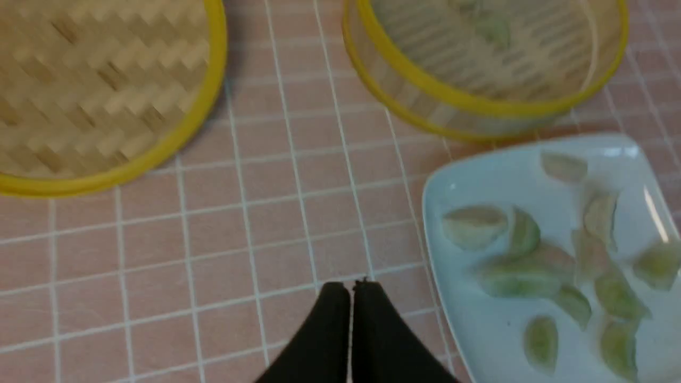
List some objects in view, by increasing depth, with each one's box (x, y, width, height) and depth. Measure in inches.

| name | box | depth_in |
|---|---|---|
| bamboo steamer basket | [0, 0, 227, 197] | 15.5 |
| green dumpling | [476, 259, 86, 39] | 15.6 |
| white square plate | [423, 135, 258, 248] | 15.7 |
| green dumpling | [524, 316, 35, 60] | 15.8 |
| green dumpling | [600, 321, 39, 61] | 15.8 |
| green dumpling | [552, 285, 40, 46] | 16.2 |
| green dumpling | [594, 266, 58, 54] | 16.4 |
| green dumpling | [508, 207, 33, 49] | 16.5 |
| green dumpling | [633, 242, 48, 50] | 16.9 |
| bamboo steamer basket | [343, 0, 285, 141] | 17.7 |
| green dumpling | [474, 11, 37, 38] | 18.5 |

